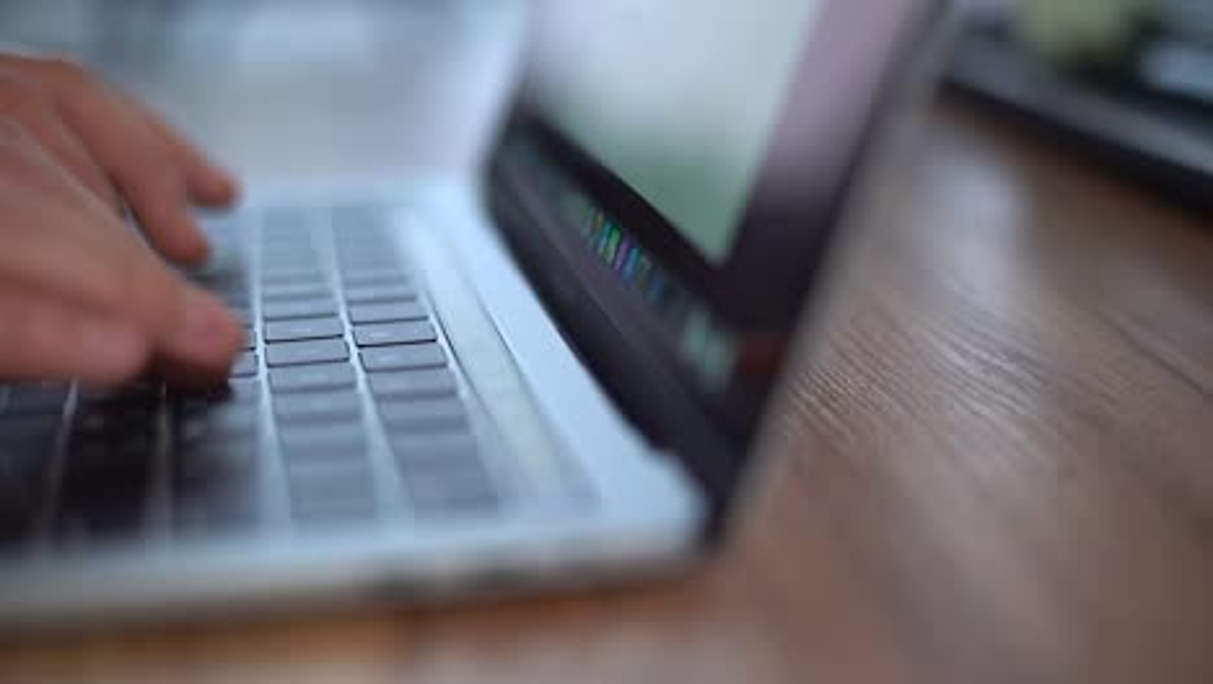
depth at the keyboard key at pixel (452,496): 332 mm
